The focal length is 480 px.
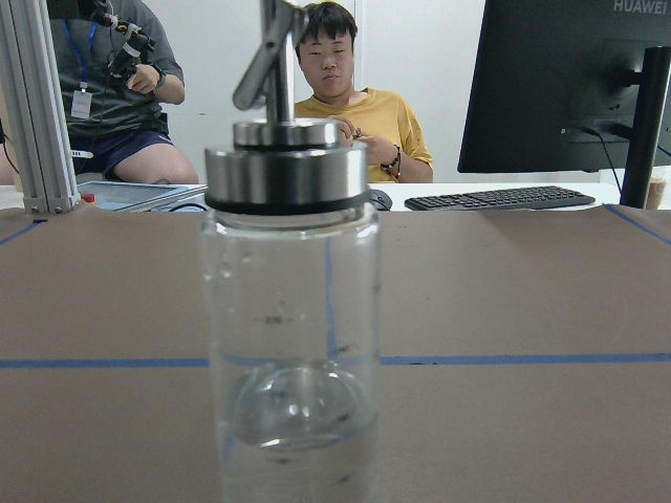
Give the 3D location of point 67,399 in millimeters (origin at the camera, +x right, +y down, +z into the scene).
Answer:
(-165, 92, 297)

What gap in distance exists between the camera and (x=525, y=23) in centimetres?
72.9

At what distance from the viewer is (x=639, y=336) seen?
1.220ft

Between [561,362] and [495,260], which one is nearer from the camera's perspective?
[561,362]

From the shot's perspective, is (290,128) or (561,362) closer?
(290,128)

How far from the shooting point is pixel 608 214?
70.1 centimetres

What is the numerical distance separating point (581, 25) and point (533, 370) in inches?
25.63

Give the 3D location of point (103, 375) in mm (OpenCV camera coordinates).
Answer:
(-155, 83, 321)

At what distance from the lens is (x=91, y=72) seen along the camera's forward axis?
5.366 ft

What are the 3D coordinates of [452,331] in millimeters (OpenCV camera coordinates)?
(90, 64, 379)

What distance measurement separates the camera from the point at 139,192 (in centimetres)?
114.3

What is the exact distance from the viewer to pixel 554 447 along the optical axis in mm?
260

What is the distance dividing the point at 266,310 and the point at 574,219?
629mm

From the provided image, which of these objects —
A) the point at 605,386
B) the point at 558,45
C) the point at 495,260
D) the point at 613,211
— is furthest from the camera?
the point at 558,45

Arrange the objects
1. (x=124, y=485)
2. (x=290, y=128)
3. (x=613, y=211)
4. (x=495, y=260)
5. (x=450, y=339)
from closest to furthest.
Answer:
1. (x=290, y=128)
2. (x=124, y=485)
3. (x=450, y=339)
4. (x=495, y=260)
5. (x=613, y=211)

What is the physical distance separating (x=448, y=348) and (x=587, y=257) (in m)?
0.274

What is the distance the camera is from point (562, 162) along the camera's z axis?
847mm

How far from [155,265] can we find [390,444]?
0.341 metres

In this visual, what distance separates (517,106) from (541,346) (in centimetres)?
54.0

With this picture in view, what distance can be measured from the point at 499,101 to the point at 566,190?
55.2 centimetres

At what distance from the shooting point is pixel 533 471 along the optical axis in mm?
244

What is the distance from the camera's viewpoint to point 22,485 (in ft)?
0.765
